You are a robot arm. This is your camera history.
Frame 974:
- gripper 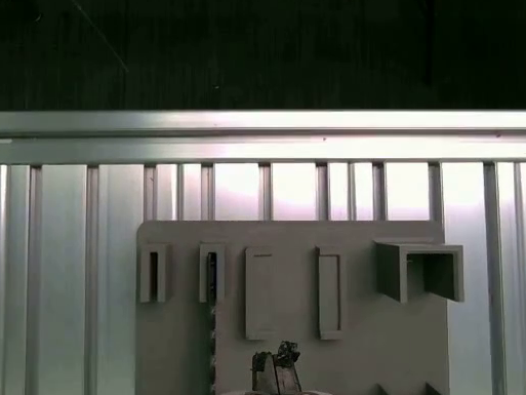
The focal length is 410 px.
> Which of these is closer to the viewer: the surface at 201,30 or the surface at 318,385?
surface at 318,385
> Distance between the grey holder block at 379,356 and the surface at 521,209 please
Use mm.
144
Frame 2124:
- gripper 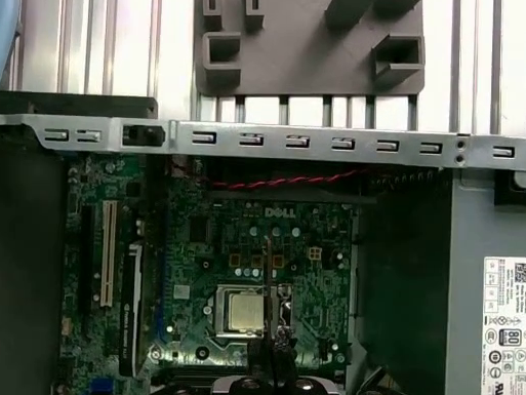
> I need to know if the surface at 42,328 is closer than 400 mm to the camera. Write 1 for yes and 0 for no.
1
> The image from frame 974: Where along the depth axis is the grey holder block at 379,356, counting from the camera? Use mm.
272
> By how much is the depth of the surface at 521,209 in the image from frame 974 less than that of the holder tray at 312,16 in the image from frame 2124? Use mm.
73
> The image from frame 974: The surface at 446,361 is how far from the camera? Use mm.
275
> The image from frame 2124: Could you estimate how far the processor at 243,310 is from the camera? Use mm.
341
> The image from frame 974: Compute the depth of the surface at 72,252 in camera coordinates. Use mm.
269
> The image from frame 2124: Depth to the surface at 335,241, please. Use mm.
355
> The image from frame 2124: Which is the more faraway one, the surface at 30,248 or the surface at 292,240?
surface at 292,240
